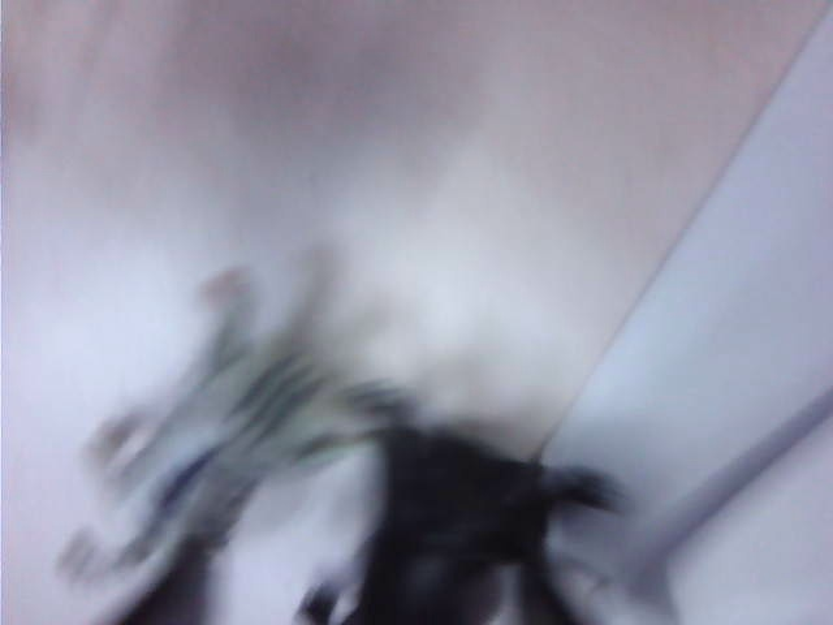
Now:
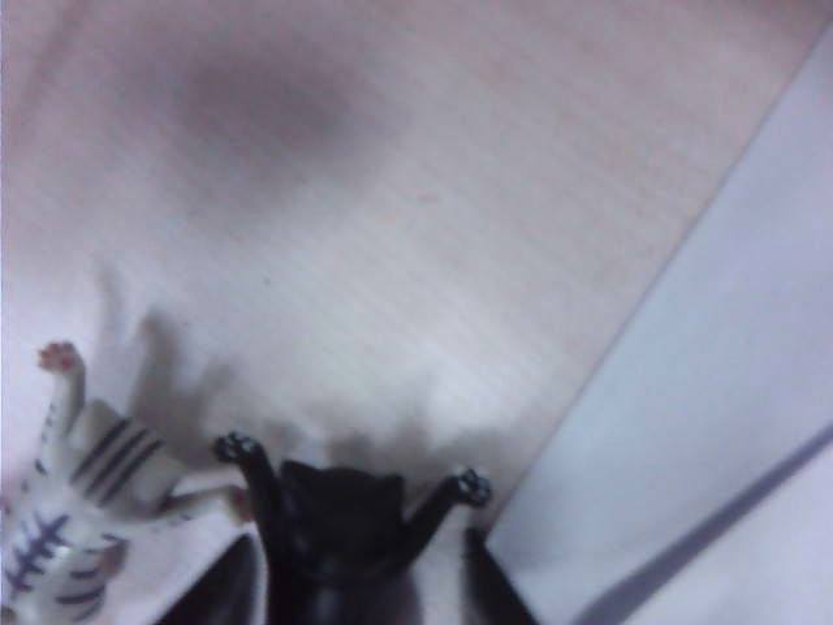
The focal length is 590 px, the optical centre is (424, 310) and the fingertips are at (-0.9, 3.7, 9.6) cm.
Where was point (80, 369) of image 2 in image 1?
[242, 301]
